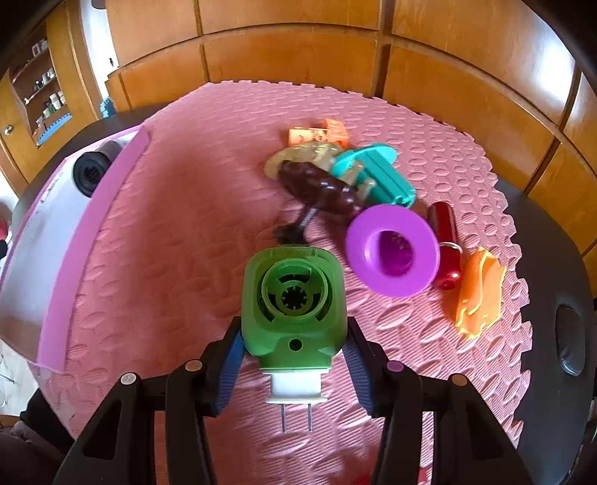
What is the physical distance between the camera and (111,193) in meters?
0.176

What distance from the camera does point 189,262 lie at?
152 mm

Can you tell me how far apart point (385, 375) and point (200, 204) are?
181mm

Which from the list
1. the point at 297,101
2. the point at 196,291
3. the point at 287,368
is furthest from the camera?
the point at 297,101

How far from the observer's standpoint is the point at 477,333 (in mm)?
112

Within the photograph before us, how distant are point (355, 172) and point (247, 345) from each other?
110mm

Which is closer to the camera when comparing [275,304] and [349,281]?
[275,304]

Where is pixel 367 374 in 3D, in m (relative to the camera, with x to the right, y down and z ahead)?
(0.027, 0.041, 0.073)

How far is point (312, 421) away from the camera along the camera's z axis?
0.102m

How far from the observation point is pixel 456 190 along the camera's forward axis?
200 mm

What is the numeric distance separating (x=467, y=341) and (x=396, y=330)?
0.198 ft

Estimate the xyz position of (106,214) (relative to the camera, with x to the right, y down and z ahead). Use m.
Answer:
(-0.193, -0.048, 0.175)

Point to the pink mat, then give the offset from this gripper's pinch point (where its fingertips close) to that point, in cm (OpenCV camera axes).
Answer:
(178,239), offset (-9.0, -5.3, 3.3)

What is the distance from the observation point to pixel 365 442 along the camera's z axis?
0.094 meters

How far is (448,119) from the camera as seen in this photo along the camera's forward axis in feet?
0.961

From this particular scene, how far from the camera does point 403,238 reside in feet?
0.396

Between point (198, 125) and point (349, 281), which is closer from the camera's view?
point (349, 281)

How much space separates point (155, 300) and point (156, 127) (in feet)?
1.001

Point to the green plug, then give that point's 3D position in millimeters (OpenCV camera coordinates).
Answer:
[292,299], at (-1, 18, 107)
